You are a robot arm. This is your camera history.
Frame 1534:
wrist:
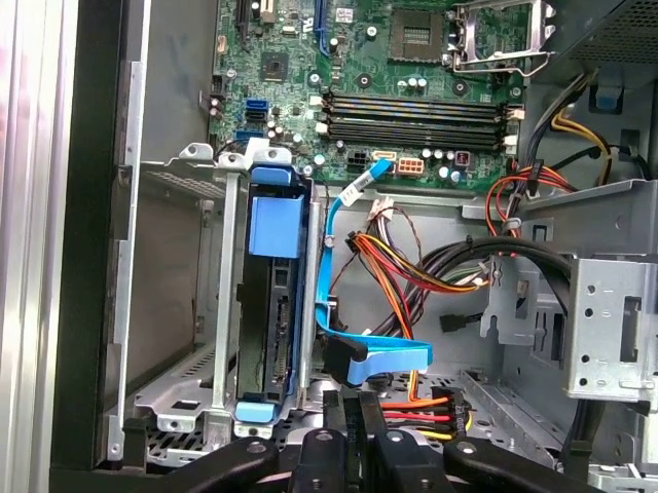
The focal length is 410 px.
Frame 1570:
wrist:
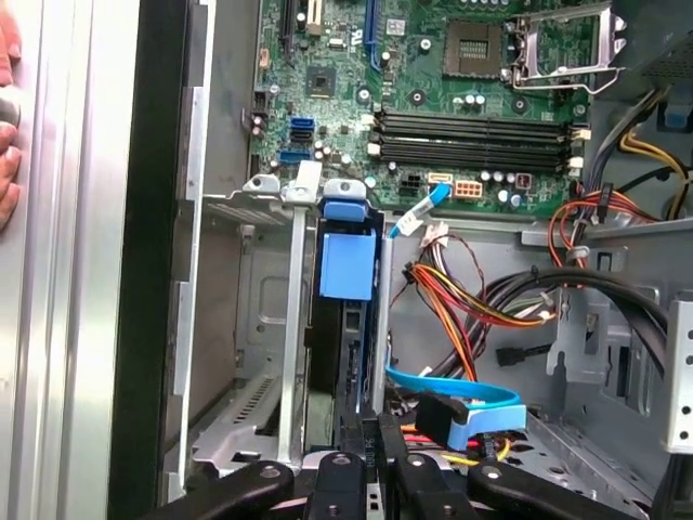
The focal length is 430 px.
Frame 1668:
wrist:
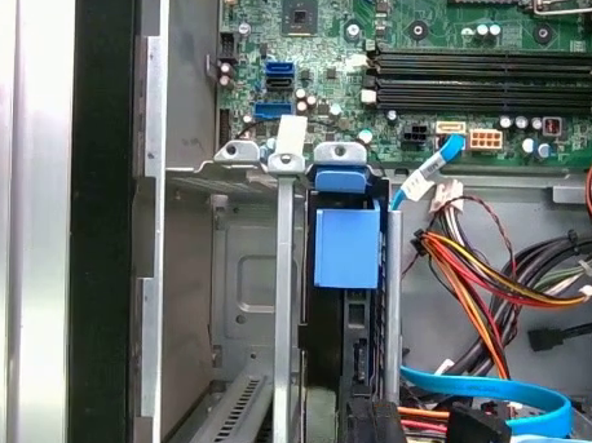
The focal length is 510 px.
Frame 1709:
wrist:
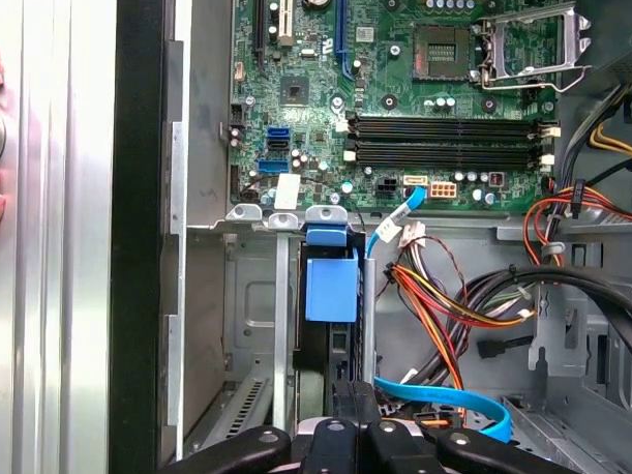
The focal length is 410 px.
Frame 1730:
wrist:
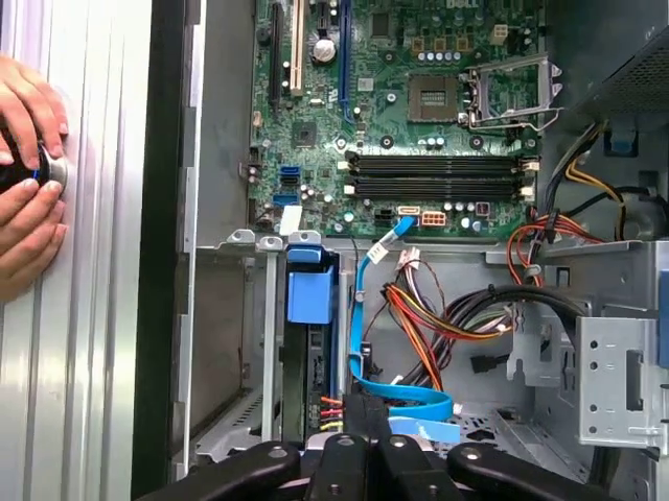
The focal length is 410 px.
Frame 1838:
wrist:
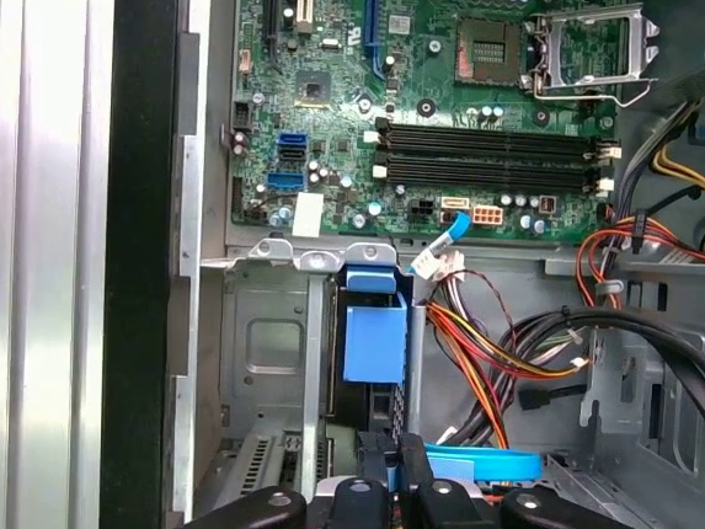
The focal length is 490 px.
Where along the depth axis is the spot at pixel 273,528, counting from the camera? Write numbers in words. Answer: Ten centimetres
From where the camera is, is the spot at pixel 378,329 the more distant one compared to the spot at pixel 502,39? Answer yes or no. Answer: No
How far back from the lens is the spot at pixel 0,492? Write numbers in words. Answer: Thirty-two centimetres
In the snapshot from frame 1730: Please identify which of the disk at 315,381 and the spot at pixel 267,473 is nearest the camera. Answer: The spot at pixel 267,473
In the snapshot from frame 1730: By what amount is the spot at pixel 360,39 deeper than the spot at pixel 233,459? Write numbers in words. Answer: Twenty-six centimetres
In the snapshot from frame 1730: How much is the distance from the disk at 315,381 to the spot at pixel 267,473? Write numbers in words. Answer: Twelve centimetres
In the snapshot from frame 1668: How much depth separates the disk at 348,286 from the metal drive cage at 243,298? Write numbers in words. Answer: Sixteen centimetres
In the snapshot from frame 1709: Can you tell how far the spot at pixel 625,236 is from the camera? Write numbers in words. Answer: Twenty-three centimetres
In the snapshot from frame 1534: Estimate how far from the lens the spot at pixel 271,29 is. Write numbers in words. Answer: Thirty-three centimetres
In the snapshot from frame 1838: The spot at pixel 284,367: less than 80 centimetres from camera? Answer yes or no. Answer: Yes
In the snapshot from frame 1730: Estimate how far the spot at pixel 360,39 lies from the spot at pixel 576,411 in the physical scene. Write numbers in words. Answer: Thirty-three centimetres
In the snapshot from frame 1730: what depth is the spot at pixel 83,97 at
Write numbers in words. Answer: Forty-one centimetres
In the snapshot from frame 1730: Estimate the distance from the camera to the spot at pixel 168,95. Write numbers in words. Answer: Twenty-one centimetres
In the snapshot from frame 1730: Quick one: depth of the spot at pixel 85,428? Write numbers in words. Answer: Forty centimetres
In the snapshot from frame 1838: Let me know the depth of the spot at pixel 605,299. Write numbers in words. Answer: Thirty-one centimetres
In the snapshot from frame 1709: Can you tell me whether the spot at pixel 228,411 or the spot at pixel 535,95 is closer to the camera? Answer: The spot at pixel 228,411
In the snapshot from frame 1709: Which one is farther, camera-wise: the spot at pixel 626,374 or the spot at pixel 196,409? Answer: The spot at pixel 626,374
